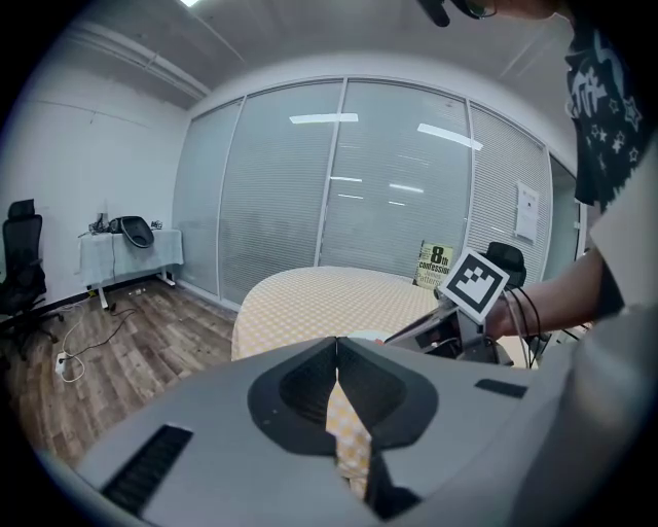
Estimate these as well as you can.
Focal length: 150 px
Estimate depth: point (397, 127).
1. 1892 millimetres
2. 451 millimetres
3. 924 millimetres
3
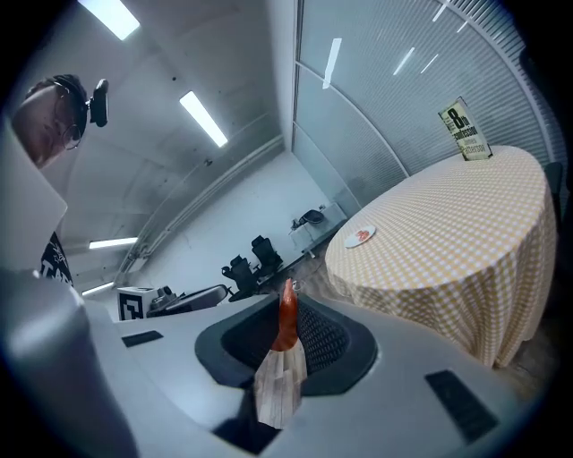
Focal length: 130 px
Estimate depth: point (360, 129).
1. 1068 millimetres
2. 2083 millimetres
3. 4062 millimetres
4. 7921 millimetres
1
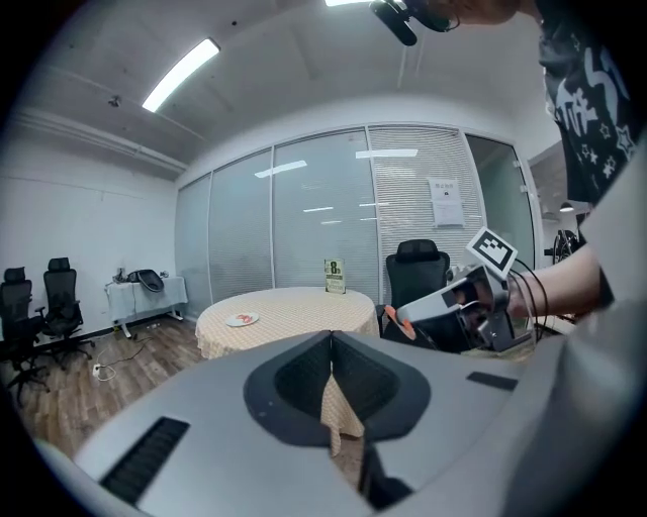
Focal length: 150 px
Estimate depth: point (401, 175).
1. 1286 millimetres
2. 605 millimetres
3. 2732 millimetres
1
